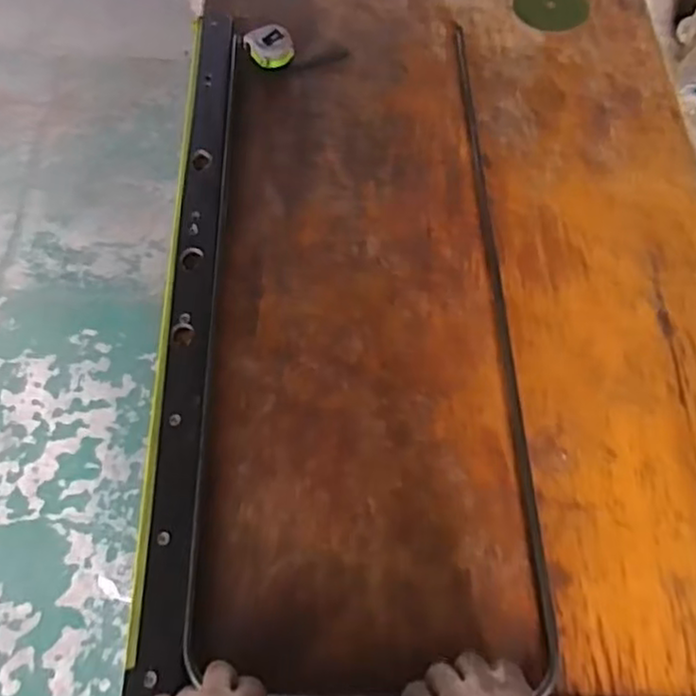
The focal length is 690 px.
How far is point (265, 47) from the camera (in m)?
0.951
